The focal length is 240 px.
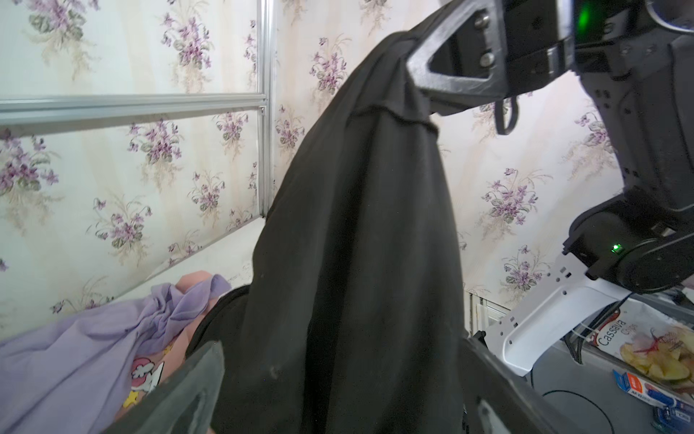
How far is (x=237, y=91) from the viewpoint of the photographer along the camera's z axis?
0.719m

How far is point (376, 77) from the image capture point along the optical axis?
5.57 inches

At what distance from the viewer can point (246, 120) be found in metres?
0.781

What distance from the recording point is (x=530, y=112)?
542mm

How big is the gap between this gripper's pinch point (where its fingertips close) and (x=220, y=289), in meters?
0.445

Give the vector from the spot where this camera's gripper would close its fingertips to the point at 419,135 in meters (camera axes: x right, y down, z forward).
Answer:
(0.044, -0.092, 0.043)

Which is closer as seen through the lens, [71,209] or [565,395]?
[71,209]

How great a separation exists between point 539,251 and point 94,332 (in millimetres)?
949

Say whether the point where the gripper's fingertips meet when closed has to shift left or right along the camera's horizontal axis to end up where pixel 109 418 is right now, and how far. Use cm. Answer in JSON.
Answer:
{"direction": "left", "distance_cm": 30.3}

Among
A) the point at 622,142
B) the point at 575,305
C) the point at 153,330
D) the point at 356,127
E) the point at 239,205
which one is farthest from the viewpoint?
the point at 239,205

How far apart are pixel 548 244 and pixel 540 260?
0.154 feet

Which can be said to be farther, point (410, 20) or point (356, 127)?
point (410, 20)

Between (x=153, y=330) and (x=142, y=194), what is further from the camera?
(x=142, y=194)

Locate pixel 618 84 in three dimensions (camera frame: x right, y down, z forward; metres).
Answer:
(0.250, -0.109, 0.220)

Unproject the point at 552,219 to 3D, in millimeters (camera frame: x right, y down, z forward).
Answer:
(515, 13, 596)

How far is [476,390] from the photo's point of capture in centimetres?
8.2

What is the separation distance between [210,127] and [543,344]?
85.0 centimetres

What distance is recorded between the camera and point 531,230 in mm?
624

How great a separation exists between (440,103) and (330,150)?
0.086m

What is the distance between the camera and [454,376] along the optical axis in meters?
0.141

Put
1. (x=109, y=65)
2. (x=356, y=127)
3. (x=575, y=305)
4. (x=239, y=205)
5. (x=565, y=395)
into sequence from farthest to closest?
1. (x=239, y=205)
2. (x=565, y=395)
3. (x=109, y=65)
4. (x=575, y=305)
5. (x=356, y=127)

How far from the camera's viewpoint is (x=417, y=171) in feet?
0.451

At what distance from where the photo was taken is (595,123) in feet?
1.650

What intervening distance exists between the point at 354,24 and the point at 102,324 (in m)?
0.799

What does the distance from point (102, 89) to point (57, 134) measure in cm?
10.8

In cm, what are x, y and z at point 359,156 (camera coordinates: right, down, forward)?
(1.0, -3.2, 14.3)

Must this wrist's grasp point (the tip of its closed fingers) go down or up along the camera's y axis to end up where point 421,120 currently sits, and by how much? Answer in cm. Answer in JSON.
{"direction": "up", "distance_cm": 9.9}
